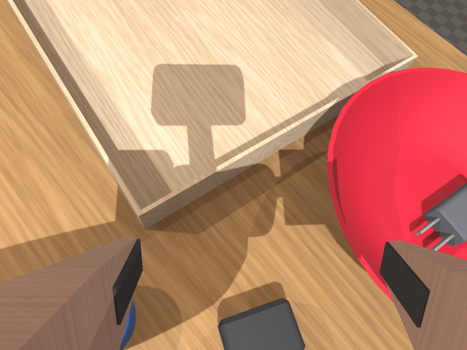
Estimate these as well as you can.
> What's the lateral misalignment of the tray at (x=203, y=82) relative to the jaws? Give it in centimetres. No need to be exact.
left by 3cm
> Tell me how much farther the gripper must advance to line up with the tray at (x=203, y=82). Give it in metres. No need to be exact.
about 0.18m
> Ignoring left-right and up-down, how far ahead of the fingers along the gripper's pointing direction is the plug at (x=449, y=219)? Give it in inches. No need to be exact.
about 4in
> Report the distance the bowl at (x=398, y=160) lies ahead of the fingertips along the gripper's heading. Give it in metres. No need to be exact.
about 0.15m
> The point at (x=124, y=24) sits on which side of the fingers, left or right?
left
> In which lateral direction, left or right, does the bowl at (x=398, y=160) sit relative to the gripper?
right
